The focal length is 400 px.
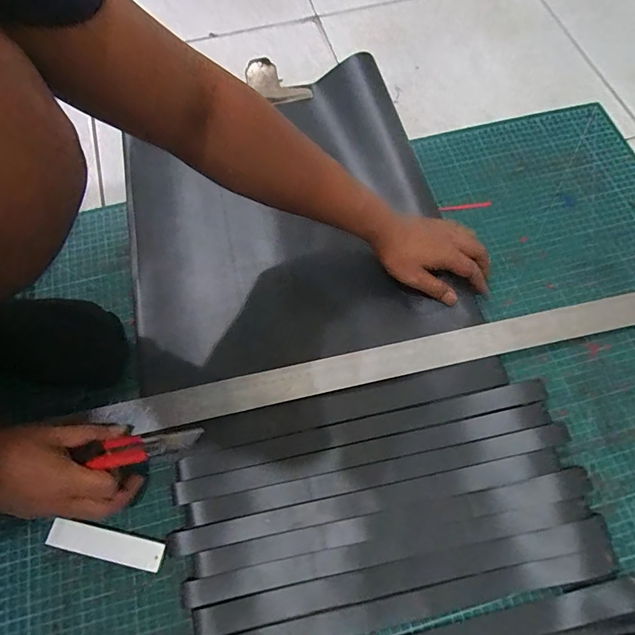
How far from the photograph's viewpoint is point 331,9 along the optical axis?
2.380 feet

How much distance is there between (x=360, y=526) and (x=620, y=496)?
0.28 meters

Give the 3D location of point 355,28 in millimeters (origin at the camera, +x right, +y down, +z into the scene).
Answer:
(64, -493, 686)

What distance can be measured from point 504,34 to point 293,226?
0.55 m

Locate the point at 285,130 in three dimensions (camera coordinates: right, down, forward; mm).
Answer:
(-29, -172, 369)

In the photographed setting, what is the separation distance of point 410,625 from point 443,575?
5.4cm

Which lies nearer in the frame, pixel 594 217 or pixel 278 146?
pixel 278 146

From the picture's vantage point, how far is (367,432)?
440mm

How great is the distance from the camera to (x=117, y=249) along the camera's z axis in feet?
1.77

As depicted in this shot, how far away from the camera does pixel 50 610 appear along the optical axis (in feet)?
1.28

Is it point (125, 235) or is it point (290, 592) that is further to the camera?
point (125, 235)

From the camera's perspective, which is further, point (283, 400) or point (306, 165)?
point (283, 400)

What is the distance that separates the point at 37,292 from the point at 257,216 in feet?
0.97

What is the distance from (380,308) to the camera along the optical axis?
0.49 m

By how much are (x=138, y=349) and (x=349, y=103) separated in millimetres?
459

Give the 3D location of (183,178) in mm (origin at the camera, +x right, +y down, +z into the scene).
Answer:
(-190, -196, 567)

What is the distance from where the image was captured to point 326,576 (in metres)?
0.39

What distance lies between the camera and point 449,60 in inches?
26.92

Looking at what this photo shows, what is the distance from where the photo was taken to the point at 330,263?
517mm

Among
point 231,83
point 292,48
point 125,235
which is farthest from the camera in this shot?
point 292,48

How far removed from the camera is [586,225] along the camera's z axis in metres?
0.55

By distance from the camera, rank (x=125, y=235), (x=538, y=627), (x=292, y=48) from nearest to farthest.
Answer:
1. (x=538, y=627)
2. (x=125, y=235)
3. (x=292, y=48)

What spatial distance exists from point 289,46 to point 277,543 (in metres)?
0.74
